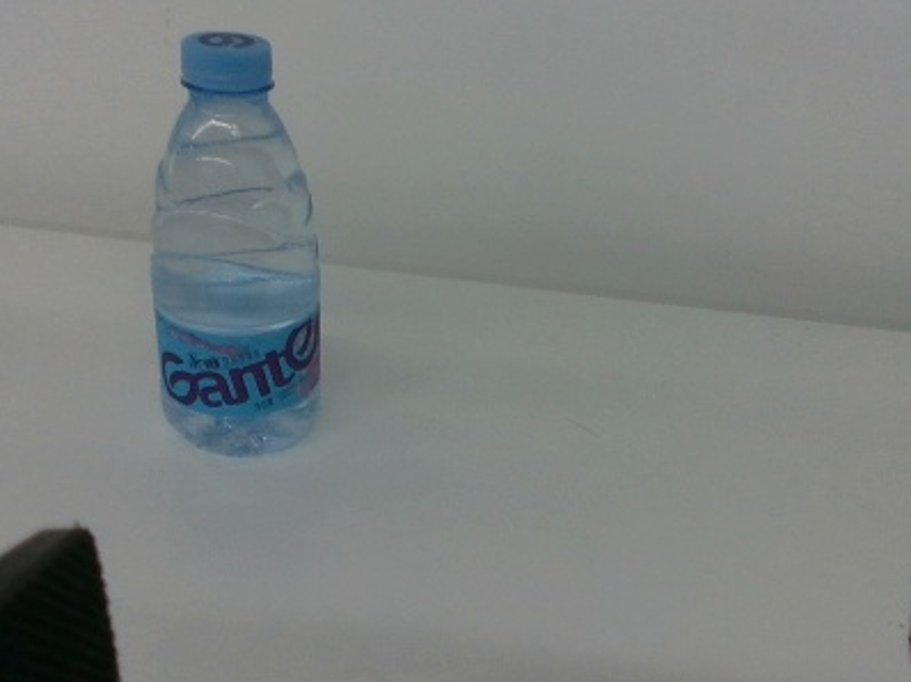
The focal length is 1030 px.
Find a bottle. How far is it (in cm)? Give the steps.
Location: (239, 266)
Edge pixels: (236, 33), (236, 454)
Size in the image = 454 - 33 = 421 px
Real size: about 16.3 cm
Depth = focal length * real size / size in the image = 1030 * 16.3 / 421 = 39.9 cm
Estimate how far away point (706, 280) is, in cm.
64.5
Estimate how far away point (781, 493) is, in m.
0.454
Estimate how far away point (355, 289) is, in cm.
58.7
